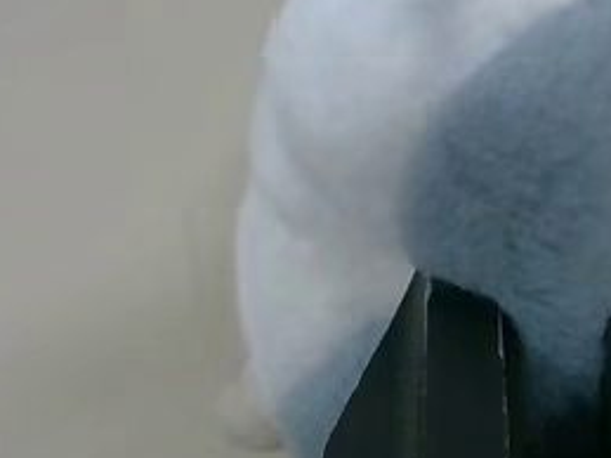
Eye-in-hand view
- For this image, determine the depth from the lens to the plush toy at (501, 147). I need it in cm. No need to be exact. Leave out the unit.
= 7
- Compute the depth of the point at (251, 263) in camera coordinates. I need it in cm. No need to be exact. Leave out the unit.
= 11
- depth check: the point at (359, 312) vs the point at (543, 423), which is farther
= point at (359, 312)
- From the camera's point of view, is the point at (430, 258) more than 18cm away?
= Nope
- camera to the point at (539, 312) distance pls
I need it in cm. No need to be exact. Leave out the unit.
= 7
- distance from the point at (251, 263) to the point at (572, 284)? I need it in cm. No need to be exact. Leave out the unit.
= 5
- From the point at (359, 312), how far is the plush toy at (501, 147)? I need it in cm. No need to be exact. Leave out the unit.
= 3
